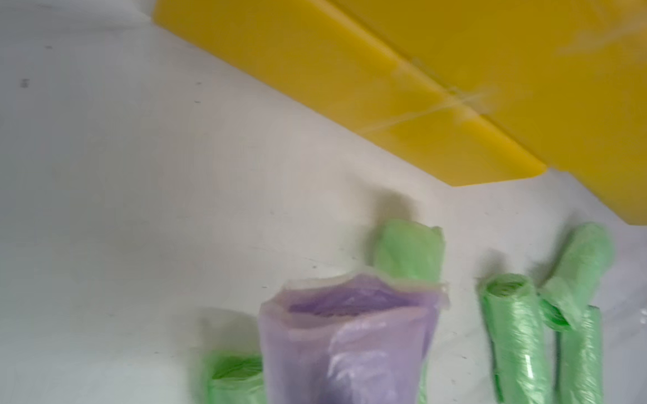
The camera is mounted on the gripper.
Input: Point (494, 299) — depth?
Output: ~275mm
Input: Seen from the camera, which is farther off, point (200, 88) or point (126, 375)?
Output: point (200, 88)
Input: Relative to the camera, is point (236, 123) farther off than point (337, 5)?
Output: yes
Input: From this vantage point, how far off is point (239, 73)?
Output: ~193mm
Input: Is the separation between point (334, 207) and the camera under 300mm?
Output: yes
